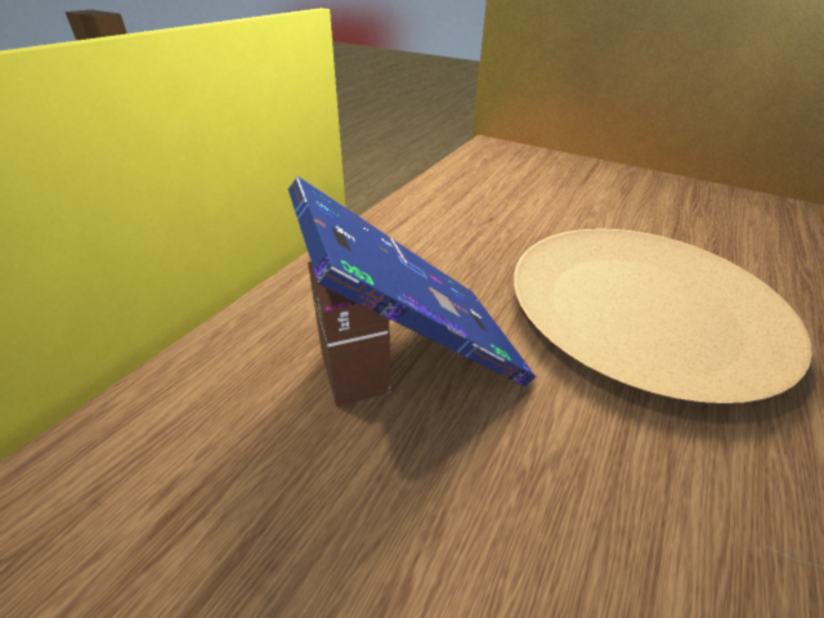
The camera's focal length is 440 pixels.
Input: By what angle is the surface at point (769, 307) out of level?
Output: 24 deg
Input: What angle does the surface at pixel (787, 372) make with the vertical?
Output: 62 deg
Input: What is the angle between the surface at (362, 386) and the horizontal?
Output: 90 deg
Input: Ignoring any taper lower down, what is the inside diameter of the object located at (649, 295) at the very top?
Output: 9 in
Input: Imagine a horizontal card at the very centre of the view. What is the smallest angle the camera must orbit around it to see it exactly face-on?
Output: 50 deg
